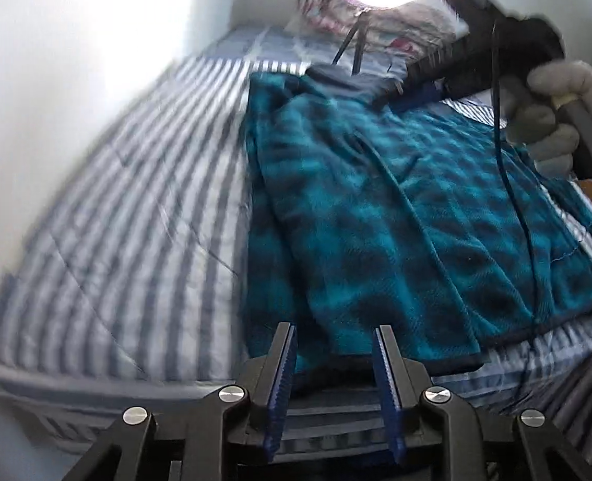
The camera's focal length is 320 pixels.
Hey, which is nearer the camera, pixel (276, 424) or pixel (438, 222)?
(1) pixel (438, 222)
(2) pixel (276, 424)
2
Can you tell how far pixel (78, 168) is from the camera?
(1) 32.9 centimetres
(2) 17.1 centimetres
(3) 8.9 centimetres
1
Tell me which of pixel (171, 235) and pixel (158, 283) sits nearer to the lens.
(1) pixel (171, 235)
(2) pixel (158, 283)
2
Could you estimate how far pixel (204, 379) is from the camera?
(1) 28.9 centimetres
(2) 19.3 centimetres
2
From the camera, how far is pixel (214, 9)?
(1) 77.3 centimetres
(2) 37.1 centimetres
1
